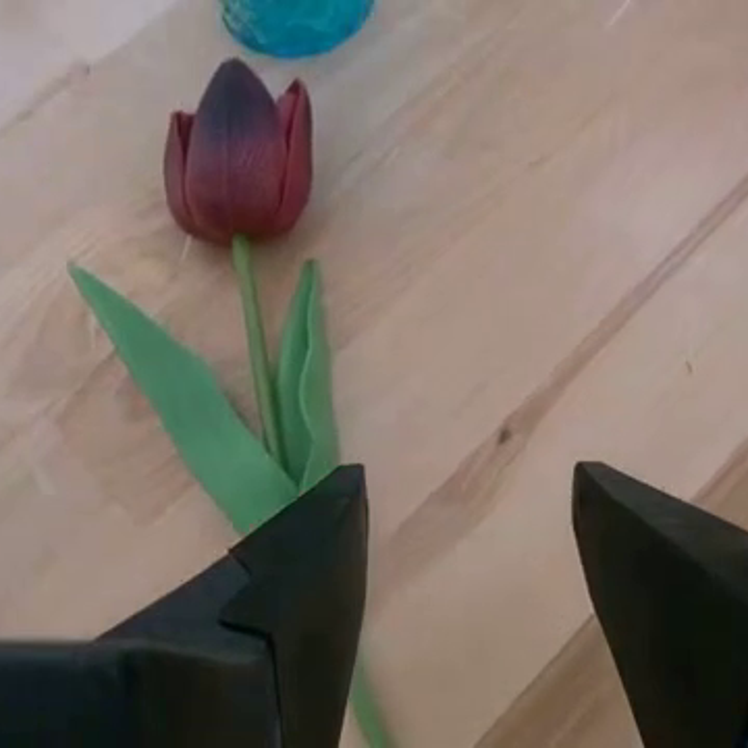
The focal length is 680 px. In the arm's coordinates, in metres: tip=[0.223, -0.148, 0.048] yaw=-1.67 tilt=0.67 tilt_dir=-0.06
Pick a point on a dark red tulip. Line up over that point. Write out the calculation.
Dark red tulip: pixel (233, 169)
Going straight down, the gripper lands at: (455, 537)
Gap right in the image ≈ -0.055 m
Gap up in the image ≈ 0.091 m
Image right, in the arm's axes = (cos(yaw), sin(yaw)) = (cos(-1.67), sin(-1.67)) = (-0.099, -0.995)
Image up, in the arm's axes = (-sin(yaw), cos(yaw)) = (0.995, -0.099)
Move = gap right × image right + gap up × image up = -0.055 × (-0.099, -0.995) + 0.091 × (0.995, -0.099) = (0.096, 0.046) m
Goal = tip + move = (0.223, -0.148) + (0.096, 0.046) = (0.319, -0.102) m
Length of the move = √(0.096² + 0.046²) = 0.106 m
Lined up before moving (within 0.02 m)? 0.106 ≥ 0.02, so no
